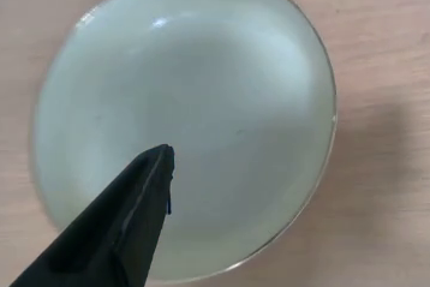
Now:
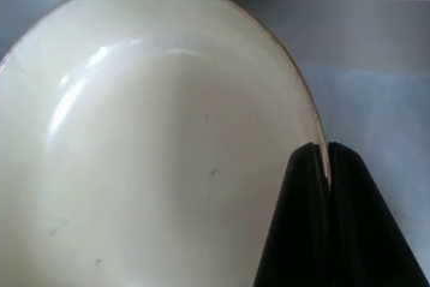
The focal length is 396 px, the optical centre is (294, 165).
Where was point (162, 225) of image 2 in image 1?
out of view
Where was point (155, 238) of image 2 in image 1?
out of view
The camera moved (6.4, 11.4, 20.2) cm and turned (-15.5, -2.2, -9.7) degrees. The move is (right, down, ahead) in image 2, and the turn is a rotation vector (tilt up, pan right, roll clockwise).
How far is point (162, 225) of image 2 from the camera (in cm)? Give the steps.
In image 1: out of view, so can't triangulate
Depth by eye ≈ 16.6 cm
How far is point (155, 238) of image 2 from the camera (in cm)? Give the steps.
In image 1: out of view, so can't triangulate
Depth by eye ≈ 16.6 cm
